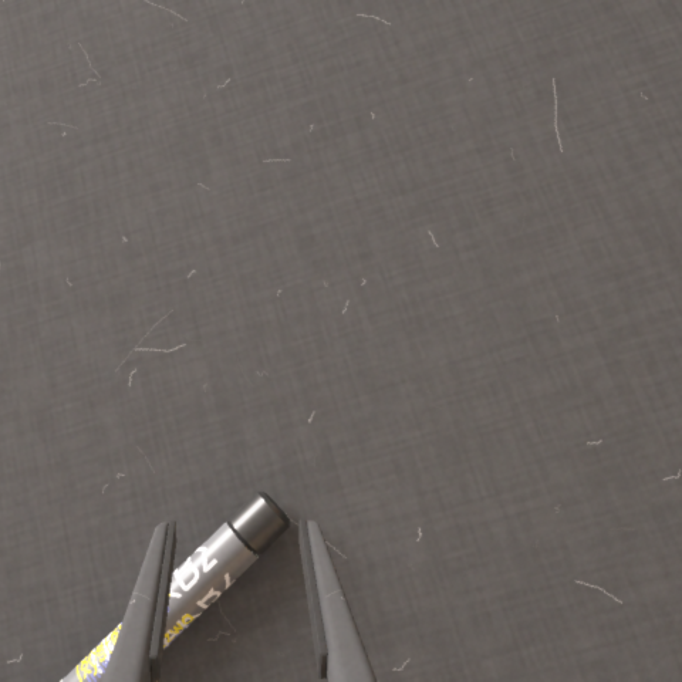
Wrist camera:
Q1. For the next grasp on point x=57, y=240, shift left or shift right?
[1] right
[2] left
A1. 2

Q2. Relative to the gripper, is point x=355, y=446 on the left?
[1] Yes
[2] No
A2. 2

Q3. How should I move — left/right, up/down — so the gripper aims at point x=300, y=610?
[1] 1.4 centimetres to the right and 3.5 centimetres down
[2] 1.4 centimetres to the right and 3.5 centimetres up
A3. 1

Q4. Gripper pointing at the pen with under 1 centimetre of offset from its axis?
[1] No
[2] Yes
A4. 1

